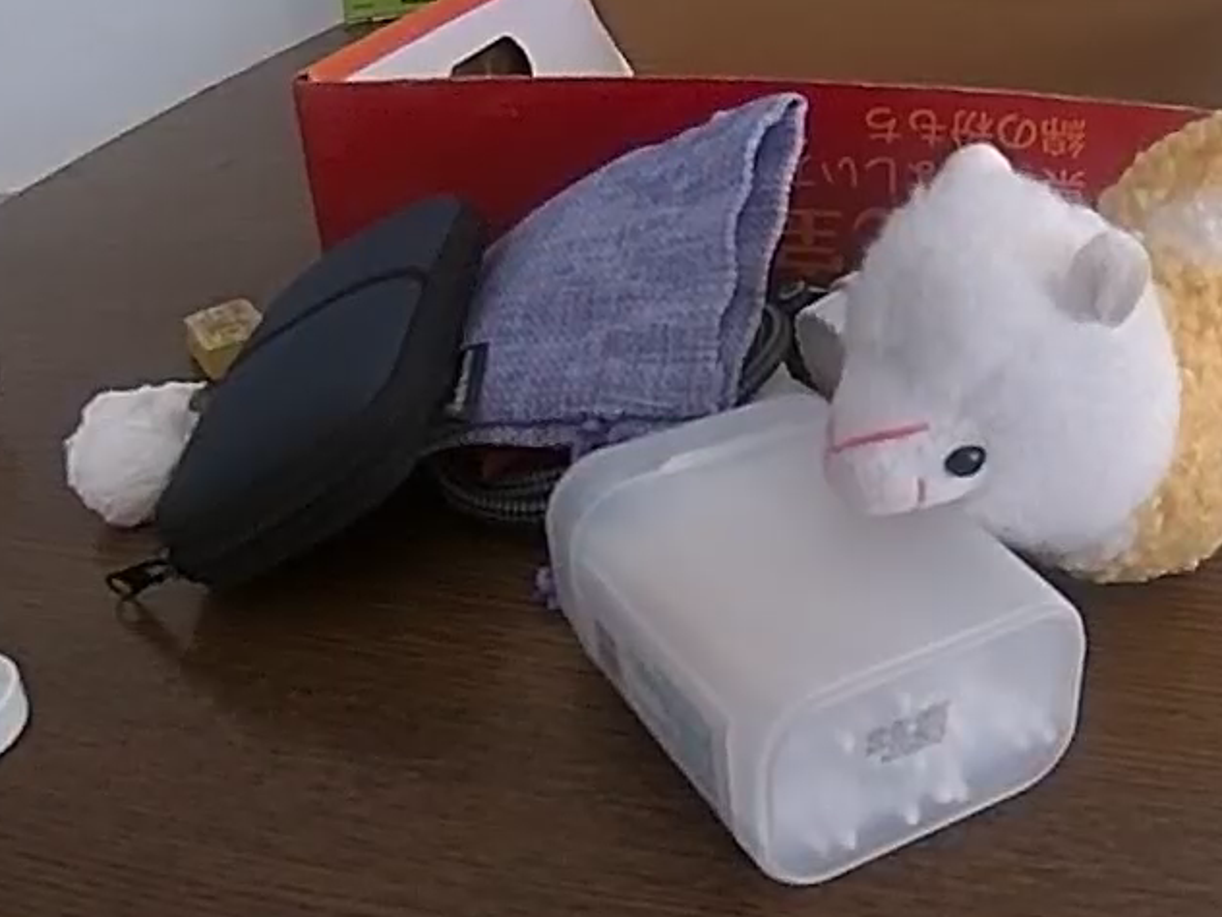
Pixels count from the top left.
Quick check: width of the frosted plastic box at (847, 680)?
0.091 metres
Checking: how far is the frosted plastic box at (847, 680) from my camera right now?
0.228 metres
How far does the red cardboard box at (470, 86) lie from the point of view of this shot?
0.394 metres
